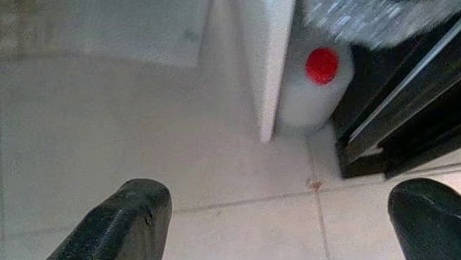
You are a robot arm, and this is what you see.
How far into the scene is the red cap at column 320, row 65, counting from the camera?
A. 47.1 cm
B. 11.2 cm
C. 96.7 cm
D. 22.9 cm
A
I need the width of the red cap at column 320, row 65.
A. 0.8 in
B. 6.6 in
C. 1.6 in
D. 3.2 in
C
